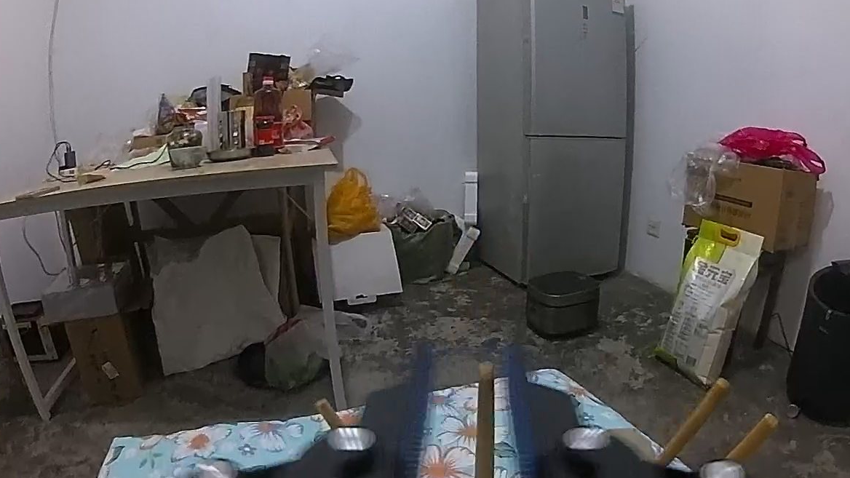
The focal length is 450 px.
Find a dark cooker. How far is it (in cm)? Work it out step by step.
Position in the image: (562, 304)
Edge pixels: (526, 304), (599, 307)
Apparent span = √((599 − 526)² + (307 − 304)²) = 73 px
True span ≈ 29.5 cm
Depth = focal length × true span / apparent span = 450 × 29.5 / 73 = 181.8 cm
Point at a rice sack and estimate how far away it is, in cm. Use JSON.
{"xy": [715, 300], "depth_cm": 129.8}
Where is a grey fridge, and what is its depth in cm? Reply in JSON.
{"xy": [555, 118], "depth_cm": 200.6}
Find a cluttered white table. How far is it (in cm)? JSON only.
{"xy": [177, 177], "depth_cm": 93.0}
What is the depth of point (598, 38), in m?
1.983
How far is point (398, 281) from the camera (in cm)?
200.6
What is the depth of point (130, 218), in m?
1.781
